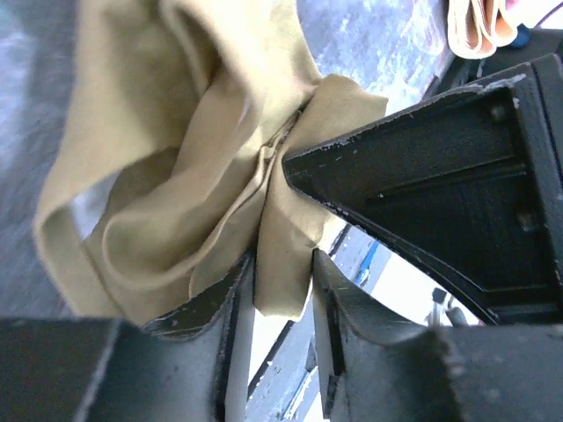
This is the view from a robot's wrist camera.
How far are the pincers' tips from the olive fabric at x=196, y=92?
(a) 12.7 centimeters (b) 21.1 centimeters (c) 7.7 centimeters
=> (c)
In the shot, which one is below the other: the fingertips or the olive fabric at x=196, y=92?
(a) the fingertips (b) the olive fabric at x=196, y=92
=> (a)
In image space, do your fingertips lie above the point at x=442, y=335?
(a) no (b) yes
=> (b)
